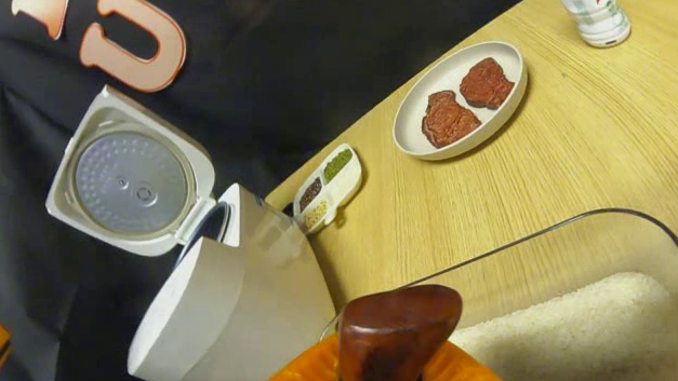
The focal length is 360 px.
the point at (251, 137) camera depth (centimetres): 86.2
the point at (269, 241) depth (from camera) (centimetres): 36.3
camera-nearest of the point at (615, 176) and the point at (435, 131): point at (615, 176)
